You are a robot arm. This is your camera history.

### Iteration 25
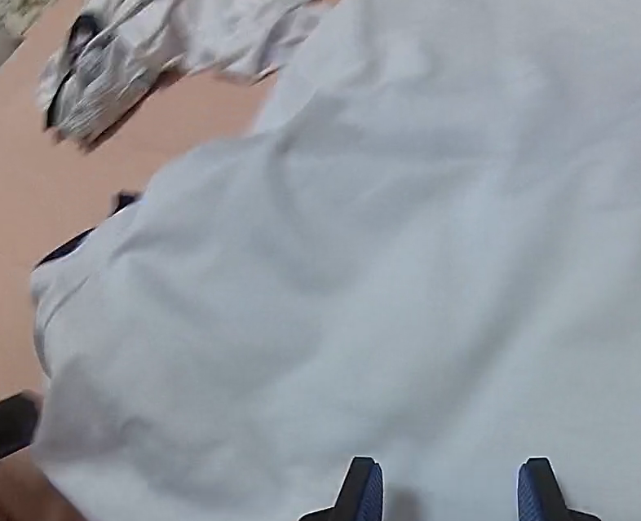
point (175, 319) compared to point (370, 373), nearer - point (370, 373)
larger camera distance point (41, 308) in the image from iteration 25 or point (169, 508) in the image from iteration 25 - point (41, 308) in the image from iteration 25

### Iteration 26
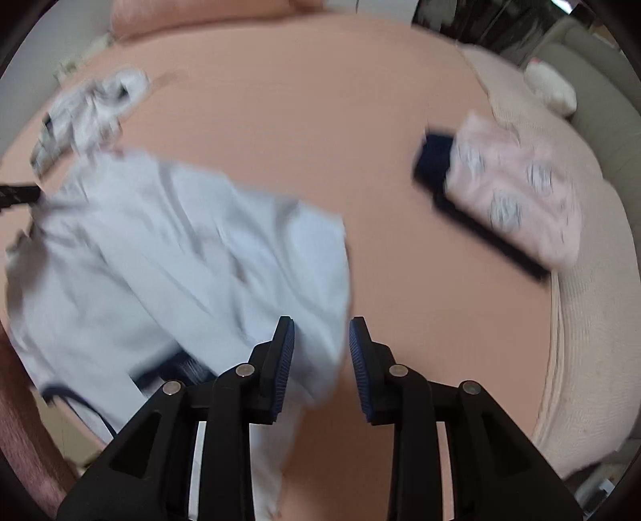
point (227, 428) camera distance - 0.051 meters
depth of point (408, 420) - 0.054 meters
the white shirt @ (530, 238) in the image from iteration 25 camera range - 0.159 meters
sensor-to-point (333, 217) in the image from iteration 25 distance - 0.191 meters
